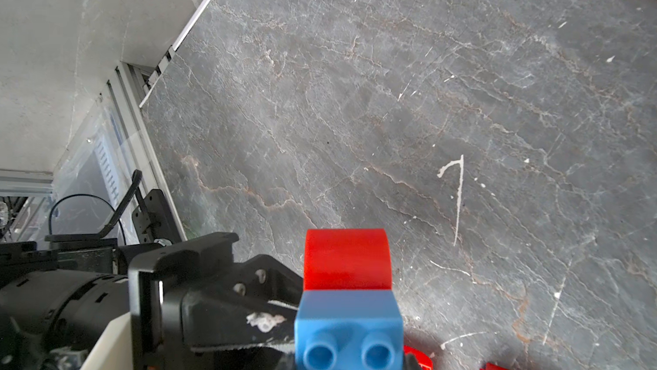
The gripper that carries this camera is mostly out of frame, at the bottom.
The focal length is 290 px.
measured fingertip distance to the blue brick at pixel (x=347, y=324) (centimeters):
2.3
